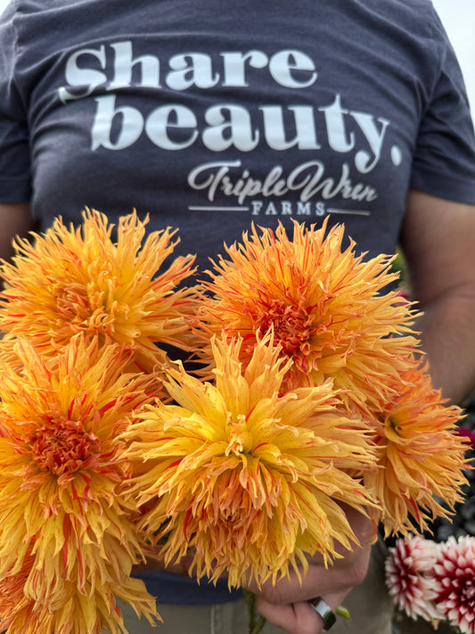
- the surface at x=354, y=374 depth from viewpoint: 62.3 centimetres
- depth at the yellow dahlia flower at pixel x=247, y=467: 58.3 centimetres
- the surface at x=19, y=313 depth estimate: 68.1 centimetres
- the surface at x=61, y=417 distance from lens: 61.7 centimetres
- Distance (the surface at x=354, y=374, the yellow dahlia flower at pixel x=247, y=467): 12.7 centimetres
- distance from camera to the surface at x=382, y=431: 66.0 centimetres
